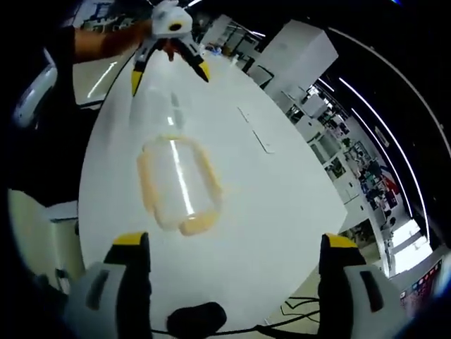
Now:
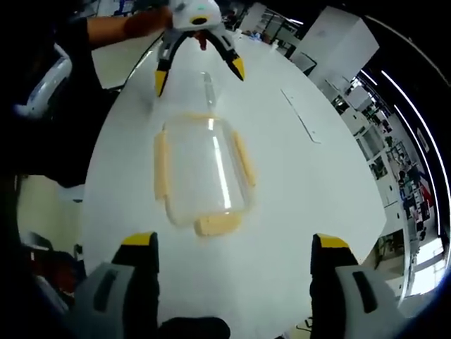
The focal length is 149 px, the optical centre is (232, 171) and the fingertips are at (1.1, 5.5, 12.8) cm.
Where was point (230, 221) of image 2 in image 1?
[206, 222]
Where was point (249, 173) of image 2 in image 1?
[217, 184]
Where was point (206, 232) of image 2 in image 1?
[188, 232]
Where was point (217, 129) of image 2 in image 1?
[187, 149]
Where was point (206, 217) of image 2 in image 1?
[187, 220]
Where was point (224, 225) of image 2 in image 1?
[202, 226]
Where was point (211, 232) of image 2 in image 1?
[192, 232]
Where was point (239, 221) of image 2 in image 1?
[214, 222]
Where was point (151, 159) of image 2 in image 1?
[136, 175]
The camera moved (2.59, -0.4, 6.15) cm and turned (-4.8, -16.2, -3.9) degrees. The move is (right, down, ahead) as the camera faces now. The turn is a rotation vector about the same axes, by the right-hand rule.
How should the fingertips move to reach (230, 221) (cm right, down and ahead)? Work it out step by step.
Match in image 1: (206, 222)
Lens distortion: too large to triangulate
Estimated depth ≈ 21.1 cm
Right of the camera ≈ -0.4 cm
Down from the camera ≈ 7.4 cm
From the fingertips = (right, down, depth) - fingertips = (-0.4, 7.4, 21.1) - (1.1, 5.5, 12.8) = (-1.5, 1.9, 8.3) cm
Between the fingers? no
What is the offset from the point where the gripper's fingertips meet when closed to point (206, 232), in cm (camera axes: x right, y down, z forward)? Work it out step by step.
Match in image 1: (188, 232)
Lens distortion: too large to triangulate
Estimated depth ≈ 19.3 cm
Right of the camera ≈ -3.7 cm
Down from the camera ≈ 8.5 cm
From the fingertips = (right, down, depth) - fingertips = (-3.7, 8.5, 19.3) - (1.1, 5.5, 12.8) = (-4.8, 3.0, 6.5) cm
Between the fingers? no
